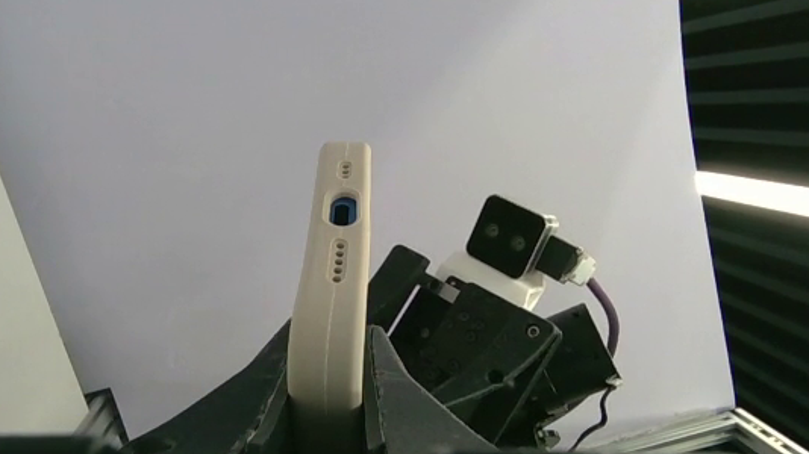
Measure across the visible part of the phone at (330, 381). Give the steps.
Real span: about 1.2 cm
Edges: (288, 381), (361, 382)
Span in the image = sqrt((361 - 288)^2 + (382 - 381)^2) = 73 px
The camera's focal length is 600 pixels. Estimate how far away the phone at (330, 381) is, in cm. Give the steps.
Distance from the camera = focal length * real span / span in the image = 600 * 1.2 / 73 = 9.9 cm
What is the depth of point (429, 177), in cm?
83.1
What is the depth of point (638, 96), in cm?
84.1
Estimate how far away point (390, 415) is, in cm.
8.7
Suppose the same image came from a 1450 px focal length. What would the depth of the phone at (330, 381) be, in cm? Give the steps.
Distance from the camera = focal length * real span / span in the image = 1450 * 1.2 / 73 = 23.8 cm
